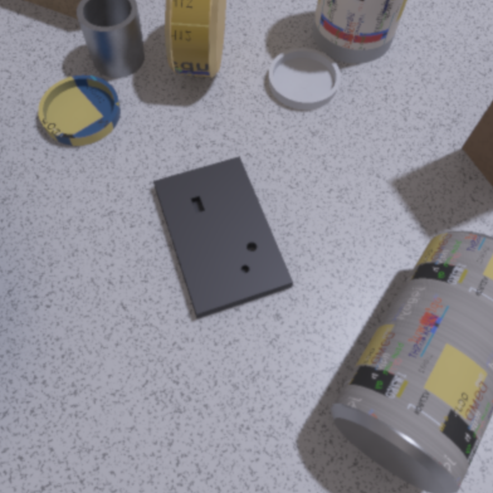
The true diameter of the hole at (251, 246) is 0.7 cm.
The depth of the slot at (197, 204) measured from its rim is 0.7 cm.
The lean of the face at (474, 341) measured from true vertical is 81°.
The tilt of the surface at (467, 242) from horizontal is 34°.
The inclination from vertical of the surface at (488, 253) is 77°.
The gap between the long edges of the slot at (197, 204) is 0.6 cm.
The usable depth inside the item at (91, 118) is 0.8 cm.
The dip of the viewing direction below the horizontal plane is 66°.
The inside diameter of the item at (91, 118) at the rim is 5.1 cm.
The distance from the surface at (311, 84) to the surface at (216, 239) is 15.1 cm.
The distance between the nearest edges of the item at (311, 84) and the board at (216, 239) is 6.2 cm.
